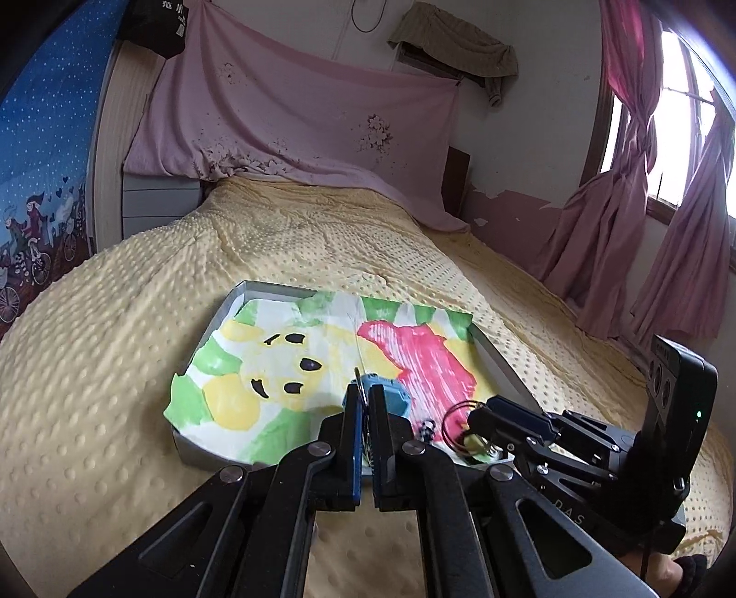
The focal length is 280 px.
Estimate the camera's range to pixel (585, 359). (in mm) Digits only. 617
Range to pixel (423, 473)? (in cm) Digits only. 6.9
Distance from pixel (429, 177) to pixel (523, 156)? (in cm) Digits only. 58.8
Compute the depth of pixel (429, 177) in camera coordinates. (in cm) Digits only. 151.7
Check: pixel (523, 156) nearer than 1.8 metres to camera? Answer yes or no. Yes
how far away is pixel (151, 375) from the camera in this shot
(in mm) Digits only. 200
